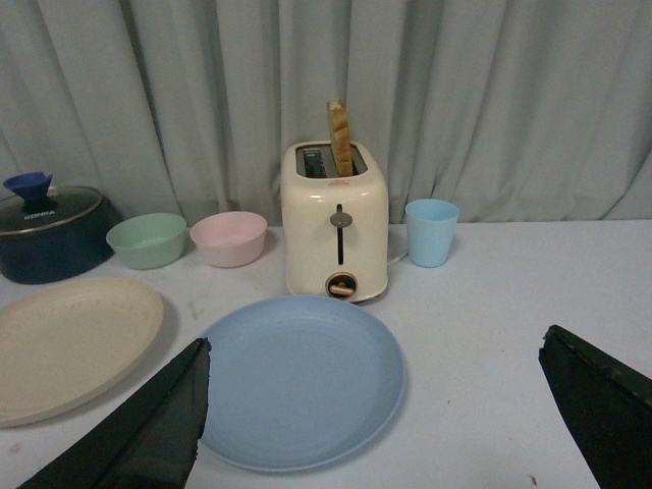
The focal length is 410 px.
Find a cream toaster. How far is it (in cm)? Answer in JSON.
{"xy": [336, 216], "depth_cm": 44.5}
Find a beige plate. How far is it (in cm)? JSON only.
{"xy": [75, 335], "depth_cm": 48.7}
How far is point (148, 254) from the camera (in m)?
0.604
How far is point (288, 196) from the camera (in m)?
0.471
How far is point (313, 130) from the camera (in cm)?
62.2
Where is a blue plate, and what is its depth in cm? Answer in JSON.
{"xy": [307, 384], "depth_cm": 41.2}
